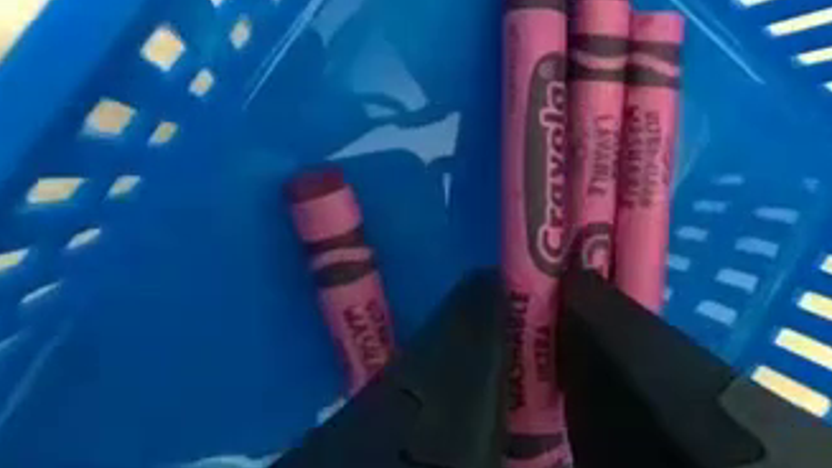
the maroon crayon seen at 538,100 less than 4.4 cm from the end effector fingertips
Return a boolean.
true

